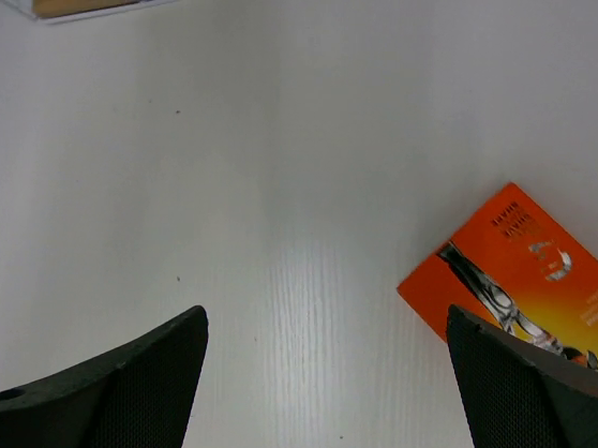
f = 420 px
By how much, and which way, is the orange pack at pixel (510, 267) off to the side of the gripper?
11.3 cm right

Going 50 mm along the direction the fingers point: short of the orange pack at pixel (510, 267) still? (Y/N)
Y

